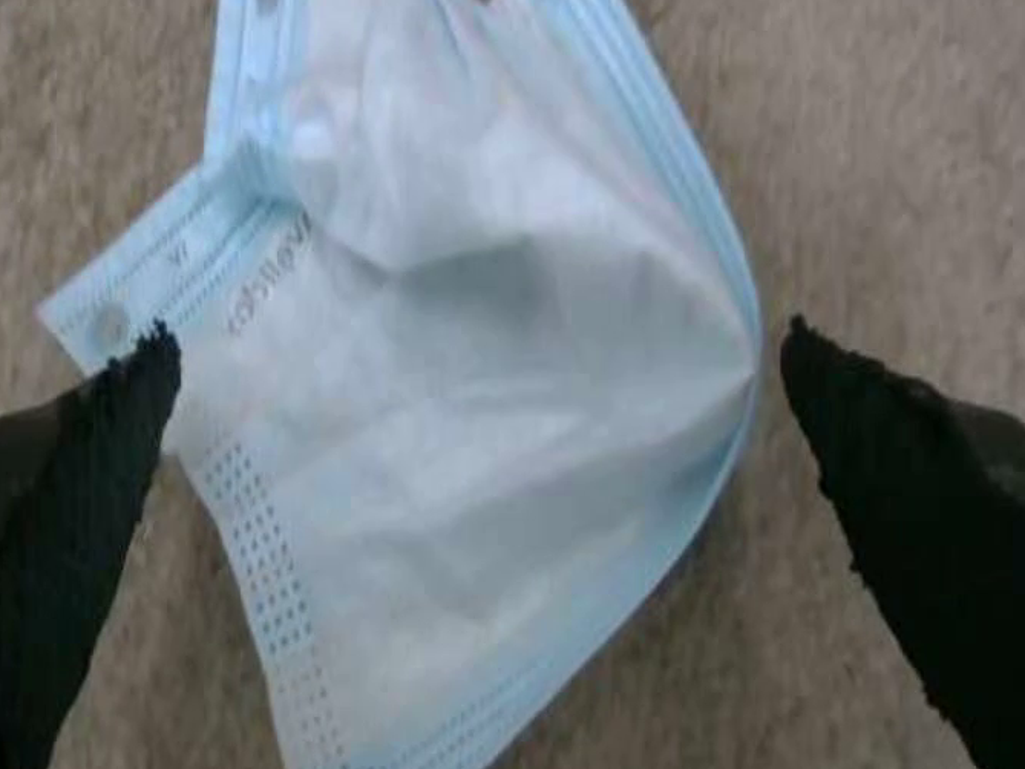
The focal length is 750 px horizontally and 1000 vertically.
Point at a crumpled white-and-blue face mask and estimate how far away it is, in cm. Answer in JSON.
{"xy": [457, 394], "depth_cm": 13.2}
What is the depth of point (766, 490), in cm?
13.6
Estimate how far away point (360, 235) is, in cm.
13.5
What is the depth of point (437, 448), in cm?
12.9
